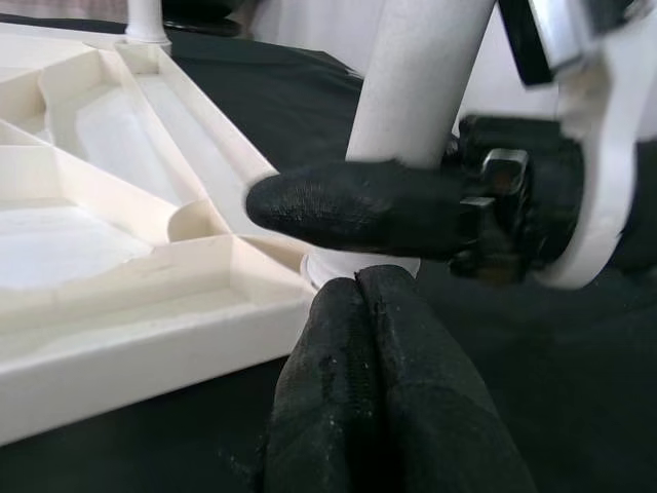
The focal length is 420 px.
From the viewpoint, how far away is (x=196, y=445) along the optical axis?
0.552ft

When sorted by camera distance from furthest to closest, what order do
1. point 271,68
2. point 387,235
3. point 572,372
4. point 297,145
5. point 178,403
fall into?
point 271,68 → point 297,145 → point 572,372 → point 178,403 → point 387,235

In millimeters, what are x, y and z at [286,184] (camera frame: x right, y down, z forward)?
(-13, -21, 129)

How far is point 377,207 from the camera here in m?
0.122

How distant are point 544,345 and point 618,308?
126 millimetres

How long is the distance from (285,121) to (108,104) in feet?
0.786

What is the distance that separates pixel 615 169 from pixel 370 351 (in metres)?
0.104

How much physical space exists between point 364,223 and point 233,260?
0.300 feet

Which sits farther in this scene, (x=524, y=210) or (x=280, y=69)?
(x=280, y=69)

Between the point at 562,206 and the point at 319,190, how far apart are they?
76mm

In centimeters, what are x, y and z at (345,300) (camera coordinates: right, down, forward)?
(0.3, 0.9, 7.8)

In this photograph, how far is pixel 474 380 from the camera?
0.061 meters

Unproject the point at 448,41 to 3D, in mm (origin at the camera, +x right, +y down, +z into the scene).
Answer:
(41, -72, 141)

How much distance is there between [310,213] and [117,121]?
0.278 meters

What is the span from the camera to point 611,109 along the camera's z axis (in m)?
0.121

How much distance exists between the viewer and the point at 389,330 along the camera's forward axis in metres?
0.069

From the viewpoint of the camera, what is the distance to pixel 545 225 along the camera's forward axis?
13.2cm

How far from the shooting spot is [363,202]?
0.398ft

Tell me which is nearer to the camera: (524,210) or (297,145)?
(524,210)

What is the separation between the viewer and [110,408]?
16.1 cm

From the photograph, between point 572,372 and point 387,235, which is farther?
point 572,372

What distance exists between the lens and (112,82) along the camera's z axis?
1.340ft

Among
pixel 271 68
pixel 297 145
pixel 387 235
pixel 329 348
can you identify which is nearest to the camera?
pixel 329 348
